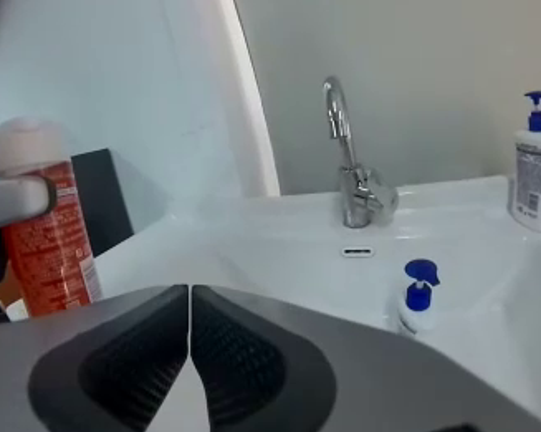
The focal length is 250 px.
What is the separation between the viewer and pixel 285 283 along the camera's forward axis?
451mm

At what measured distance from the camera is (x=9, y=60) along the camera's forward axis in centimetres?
86.7

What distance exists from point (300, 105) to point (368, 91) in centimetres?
16.7

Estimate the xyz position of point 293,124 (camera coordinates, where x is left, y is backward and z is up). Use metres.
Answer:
(-0.068, -0.640, 0.233)

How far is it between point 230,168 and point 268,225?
167 mm

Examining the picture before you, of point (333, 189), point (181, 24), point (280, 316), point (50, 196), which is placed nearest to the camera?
point (280, 316)

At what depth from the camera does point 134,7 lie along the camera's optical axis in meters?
0.472

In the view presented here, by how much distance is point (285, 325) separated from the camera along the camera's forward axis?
81 mm

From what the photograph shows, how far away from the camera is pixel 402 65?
495 millimetres

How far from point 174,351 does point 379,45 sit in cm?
65.2

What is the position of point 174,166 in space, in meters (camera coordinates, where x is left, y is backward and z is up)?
(0.266, -0.657, 0.135)

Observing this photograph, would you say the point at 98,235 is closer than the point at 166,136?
No

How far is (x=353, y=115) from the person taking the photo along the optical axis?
581 millimetres

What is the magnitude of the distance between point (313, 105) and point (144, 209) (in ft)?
2.076

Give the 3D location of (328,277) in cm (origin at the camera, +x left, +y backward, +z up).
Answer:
(-10.2, -46.0, -10.7)

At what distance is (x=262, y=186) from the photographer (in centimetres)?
69.8

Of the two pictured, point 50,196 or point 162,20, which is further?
point 162,20

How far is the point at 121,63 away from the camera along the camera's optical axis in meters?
0.571

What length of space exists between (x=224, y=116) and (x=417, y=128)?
1.473 feet

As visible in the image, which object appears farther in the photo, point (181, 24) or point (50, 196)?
point (181, 24)

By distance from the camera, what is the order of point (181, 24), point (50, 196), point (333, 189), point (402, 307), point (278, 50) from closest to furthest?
point (50, 196) → point (402, 307) → point (181, 24) → point (278, 50) → point (333, 189)

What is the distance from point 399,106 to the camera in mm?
538

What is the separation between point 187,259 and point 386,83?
0.579m
